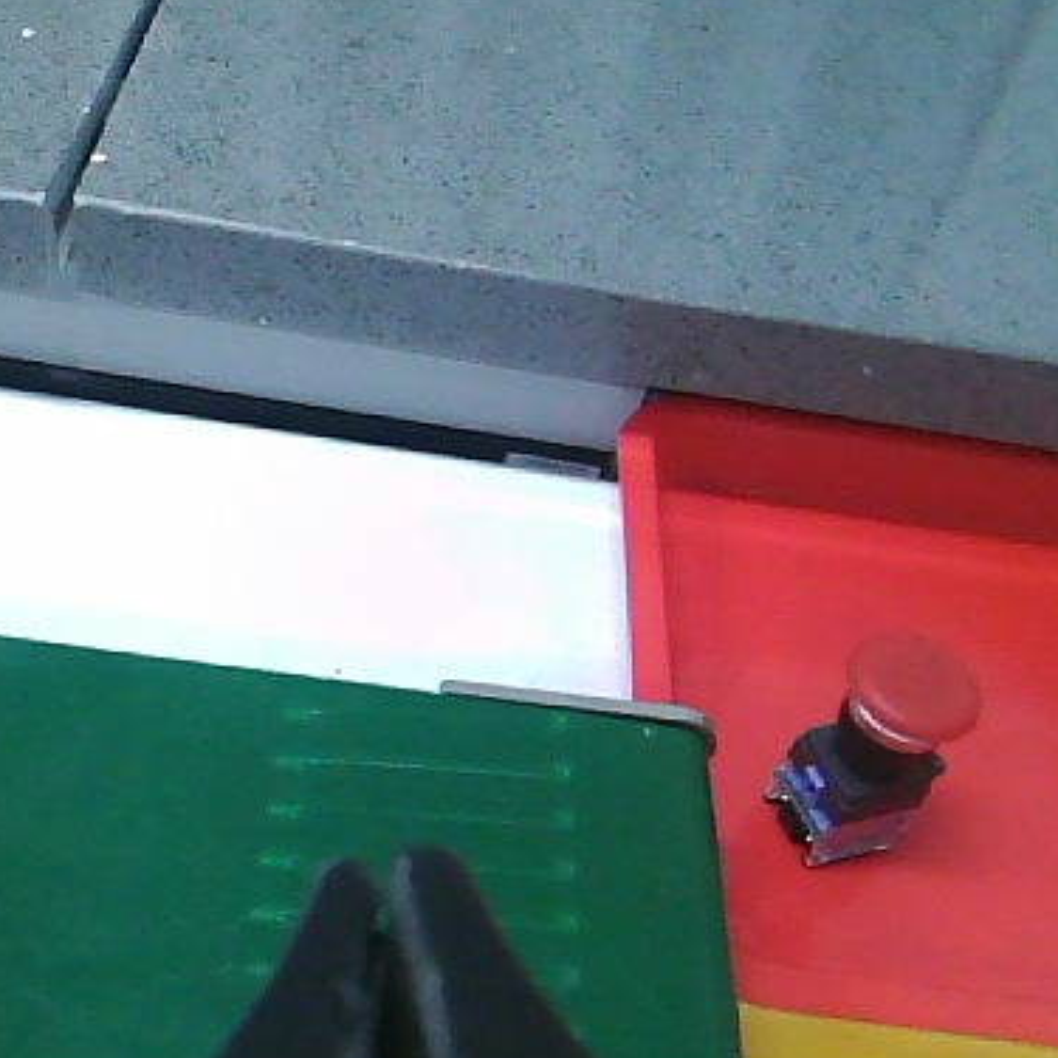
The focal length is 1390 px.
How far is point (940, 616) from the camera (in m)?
0.528
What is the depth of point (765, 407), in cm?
52.3
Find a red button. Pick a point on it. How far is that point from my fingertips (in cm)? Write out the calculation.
Where the fingertips would meet: pixel (416, 966), depth ≈ 11.7 cm
Red button: pixel (912, 689), depth ≈ 39.8 cm
Forward = object depth - fingertip depth = 39.8 - 11.7 = 28.1 cm
Right of the fingertips ≈ 14.9 cm
Down from the fingertips ≈ -0.2 cm
Straight-line distance = sqrt(forward^2 + right^2 + down^2) = sqrt(28.1^2 + 14.9^2 + (-0.2)^2) = 31.8 cm
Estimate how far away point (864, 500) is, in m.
0.548
